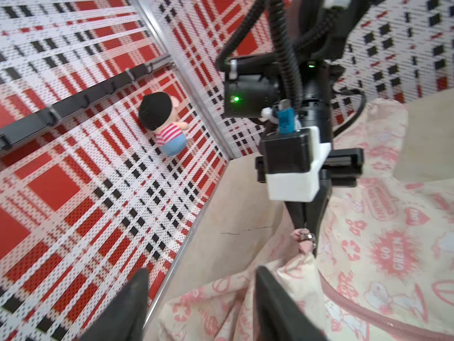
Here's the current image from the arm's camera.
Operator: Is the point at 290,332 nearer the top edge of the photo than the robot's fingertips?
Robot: No.
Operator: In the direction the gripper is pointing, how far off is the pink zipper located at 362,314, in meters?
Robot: 0.074m.
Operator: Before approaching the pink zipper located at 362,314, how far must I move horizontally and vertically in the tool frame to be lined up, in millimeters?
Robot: 204mm to the right, 173mm down.
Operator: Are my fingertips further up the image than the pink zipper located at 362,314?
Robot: Yes.
